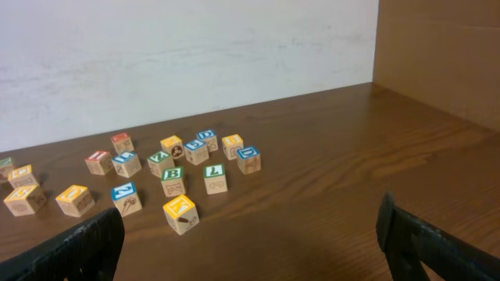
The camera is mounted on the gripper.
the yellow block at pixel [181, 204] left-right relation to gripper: left
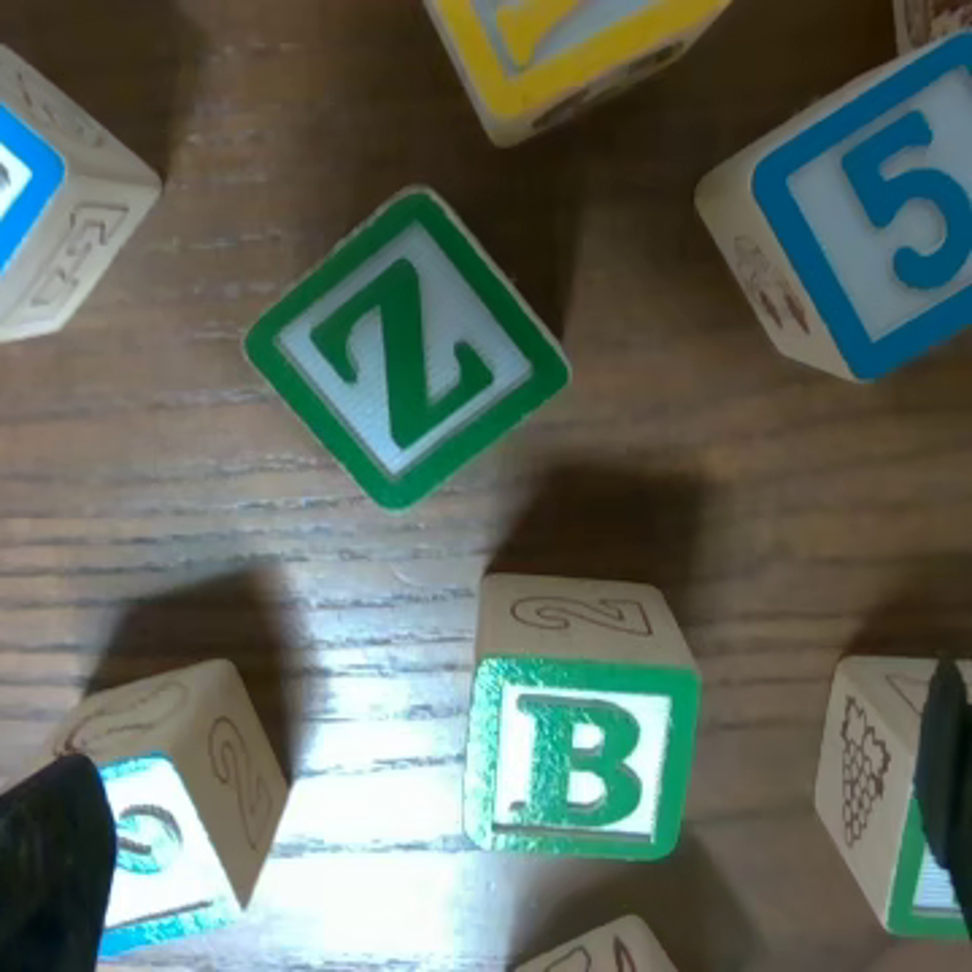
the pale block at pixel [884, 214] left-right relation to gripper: right
